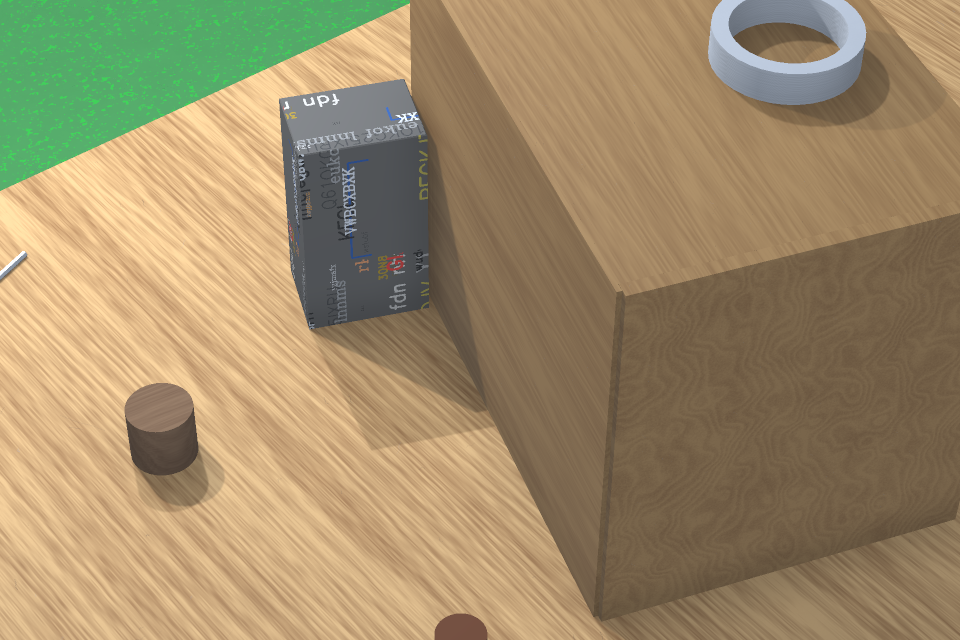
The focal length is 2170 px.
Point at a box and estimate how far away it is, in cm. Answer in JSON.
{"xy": [356, 202], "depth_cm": 155.4}
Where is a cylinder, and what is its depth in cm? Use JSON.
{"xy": [161, 429], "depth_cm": 149.2}
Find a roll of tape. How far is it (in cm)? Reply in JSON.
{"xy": [781, 75], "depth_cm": 134.1}
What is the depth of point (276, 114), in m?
1.814
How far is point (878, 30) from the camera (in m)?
1.413
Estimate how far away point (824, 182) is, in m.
1.301
